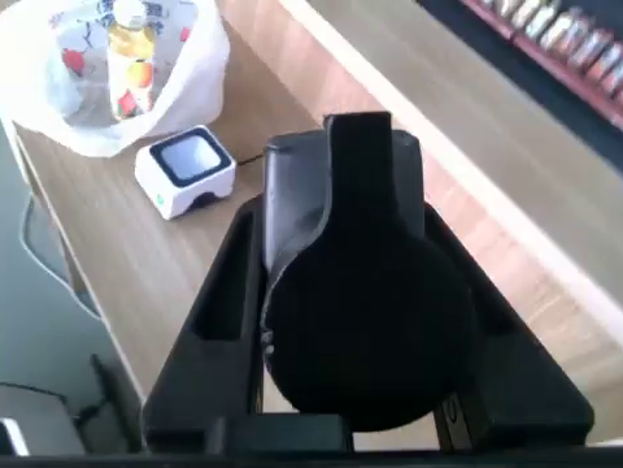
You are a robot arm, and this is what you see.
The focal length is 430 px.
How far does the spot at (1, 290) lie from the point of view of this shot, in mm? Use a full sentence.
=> From where the picture was taken, the spot at (1, 290) is about 1129 mm away.
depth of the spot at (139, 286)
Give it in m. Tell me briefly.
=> The spot at (139, 286) sits 0.51 m from the camera.
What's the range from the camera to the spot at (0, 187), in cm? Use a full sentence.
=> In camera coordinates, the spot at (0, 187) has a depth of 132 cm.
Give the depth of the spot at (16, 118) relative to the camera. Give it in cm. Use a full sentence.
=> Along the camera's viewing axis, the spot at (16, 118) is 55 cm out.
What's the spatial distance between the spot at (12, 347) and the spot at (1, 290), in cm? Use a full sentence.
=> The direct distance between the spot at (12, 347) and the spot at (1, 290) works out to 18 cm.
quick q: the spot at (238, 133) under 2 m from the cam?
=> yes
